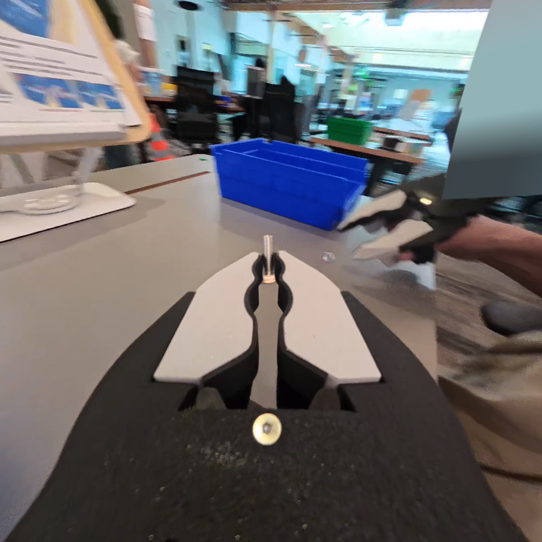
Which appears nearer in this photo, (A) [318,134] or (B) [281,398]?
(B) [281,398]

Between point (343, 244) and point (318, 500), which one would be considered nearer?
point (318, 500)

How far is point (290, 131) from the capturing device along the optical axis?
6.777 ft

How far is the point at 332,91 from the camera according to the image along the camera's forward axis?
14.418 ft

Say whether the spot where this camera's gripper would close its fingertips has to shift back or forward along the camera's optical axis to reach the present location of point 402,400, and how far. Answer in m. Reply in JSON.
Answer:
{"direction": "back", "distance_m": 0.085}

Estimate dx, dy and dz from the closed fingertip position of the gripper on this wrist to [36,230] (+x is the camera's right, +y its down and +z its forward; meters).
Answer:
(-0.342, -0.050, 0.190)

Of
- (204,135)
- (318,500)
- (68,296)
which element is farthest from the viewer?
(204,135)

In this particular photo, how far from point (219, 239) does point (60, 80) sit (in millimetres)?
296

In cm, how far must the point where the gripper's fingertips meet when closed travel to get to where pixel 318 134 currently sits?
206.1

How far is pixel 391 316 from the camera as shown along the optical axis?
274 mm

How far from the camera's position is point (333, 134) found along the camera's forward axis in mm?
1593

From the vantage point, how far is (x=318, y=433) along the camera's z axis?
4.8 cm

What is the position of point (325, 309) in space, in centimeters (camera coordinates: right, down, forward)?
(2.1, 1.4, 8.6)

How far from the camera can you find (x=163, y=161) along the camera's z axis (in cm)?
68.9

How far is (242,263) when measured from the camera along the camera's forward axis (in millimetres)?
114

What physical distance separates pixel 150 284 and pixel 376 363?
0.274 metres

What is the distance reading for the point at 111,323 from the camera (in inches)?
8.92

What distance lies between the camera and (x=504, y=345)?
12.00 inches

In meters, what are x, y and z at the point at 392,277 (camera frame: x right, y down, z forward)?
(0.180, 0.010, 0.337)

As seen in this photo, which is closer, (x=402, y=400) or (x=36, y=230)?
(x=402, y=400)

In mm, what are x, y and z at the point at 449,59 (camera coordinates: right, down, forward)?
(3918, -4636, 4982)

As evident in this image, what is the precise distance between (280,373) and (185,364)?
32mm

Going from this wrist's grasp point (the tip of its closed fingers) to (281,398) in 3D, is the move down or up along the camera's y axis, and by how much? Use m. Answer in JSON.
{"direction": "down", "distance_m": 0.114}

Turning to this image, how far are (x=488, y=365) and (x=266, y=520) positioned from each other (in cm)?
40.4

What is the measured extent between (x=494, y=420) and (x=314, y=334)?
1.000ft

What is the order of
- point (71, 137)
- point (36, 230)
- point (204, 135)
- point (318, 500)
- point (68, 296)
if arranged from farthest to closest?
point (204, 135) → point (36, 230) → point (71, 137) → point (68, 296) → point (318, 500)

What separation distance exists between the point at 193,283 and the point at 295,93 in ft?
7.096
